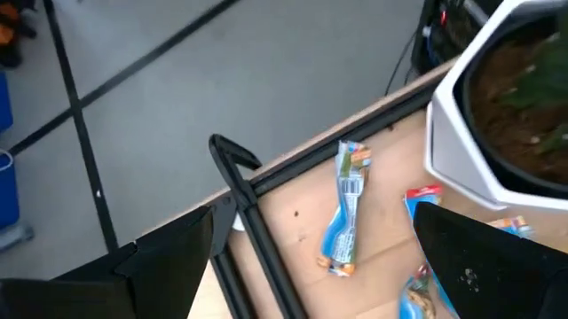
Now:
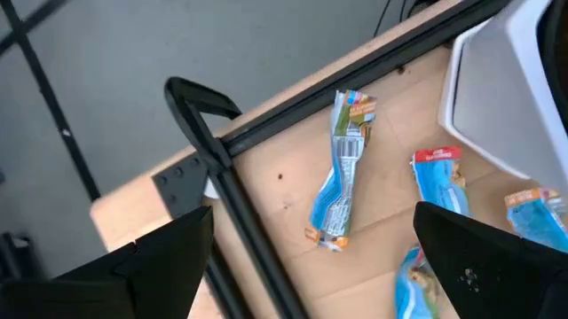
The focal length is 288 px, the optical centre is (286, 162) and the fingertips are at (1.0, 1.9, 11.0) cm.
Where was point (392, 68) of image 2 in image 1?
[384, 126]
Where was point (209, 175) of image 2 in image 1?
[238, 210]
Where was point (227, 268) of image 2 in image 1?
[248, 295]
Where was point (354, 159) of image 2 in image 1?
[356, 195]
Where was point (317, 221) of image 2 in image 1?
[327, 250]
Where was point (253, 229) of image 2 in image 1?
[272, 257]
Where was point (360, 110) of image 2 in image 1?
[359, 156]
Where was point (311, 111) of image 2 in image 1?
[321, 159]
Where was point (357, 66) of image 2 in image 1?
[355, 125]
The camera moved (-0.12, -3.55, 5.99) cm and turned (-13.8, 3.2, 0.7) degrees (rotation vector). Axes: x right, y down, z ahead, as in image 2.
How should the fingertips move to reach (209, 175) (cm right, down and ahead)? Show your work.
Same point in image 1: (238, 210)
Lens distortion: small
Corrected for the turn = (238, 210) rotated by (13.8, -3.2, -0.7) degrees = (222, 141)
Disparity in y = 141 - 175 = -34 px
Pixels from centre = 141 - 162 = -21 px
Depth = (focal length * move down - pixels from centre * move ahead) / disparity = (288 * (-3.55) - (-21) * 5.99) / (-34) = (-1022.4 - (-125.79)) / (-34) = -896.61 / (-34) = 26.4 cm
Right of the camera = (x - centre x) * depth / focal length = (209 - 286) * 26.4 / 288 = -7.1 cm
Down from the camera = (y - centre y) * depth / focal length = (175 - 162) * 26.4 / 288 = 1.2 cm
From the fingertips = (right, down, depth) - fingertips = (-7.1, 1.2, 26.4) - (1.0, 1.9, 11.0) = (-8.1, -0.7, 15.4) cm
Between the fingers? no
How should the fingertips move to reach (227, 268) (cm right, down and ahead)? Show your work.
Same point in image 1: (248, 295)
Lens distortion: small
Corrected for the turn = (248, 295) rotated by (13.8, -3.2, -0.7) degrees = (236, 219)
Disparity in y = 219 - 268 = -49 px
Pixels from centre = 219 - 162 = 57 px
Depth = (focal length * move down - pixels from centre * move ahead) / disparity = (288 * (-3.55) - 57 * 5.99) / (-49) = (-1022.4 - 341.43) / (-49) = -1363.83 / (-49) = 27.8 cm
Right of the camera = (x - centre x) * depth / focal length = (227 - 286) * 27.8 / 288 = -5.7 cm
Down from the camera = (y - centre y) * depth / focal length = (268 - 162) * 27.8 / 288 = 10.2 cm
From the fingertips = (right, down, depth) - fingertips = (-5.7, 10.2, 27.8) - (1.0, 1.9, 11.0) = (-6.7, 8.3, 16.8) cm
Between the fingers? no
